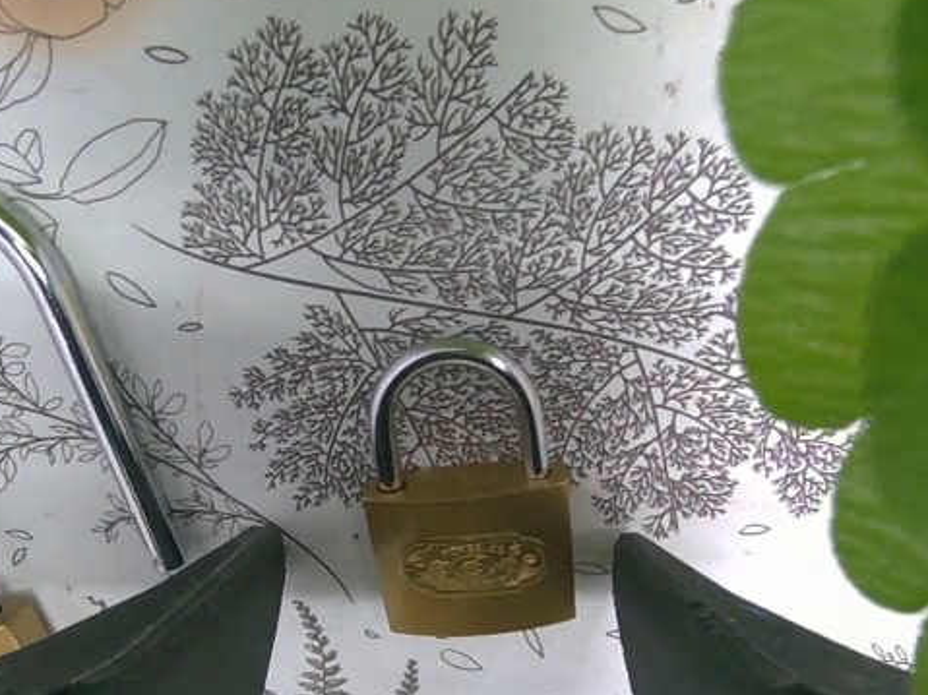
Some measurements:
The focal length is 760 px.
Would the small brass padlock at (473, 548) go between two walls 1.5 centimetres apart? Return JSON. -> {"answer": false}
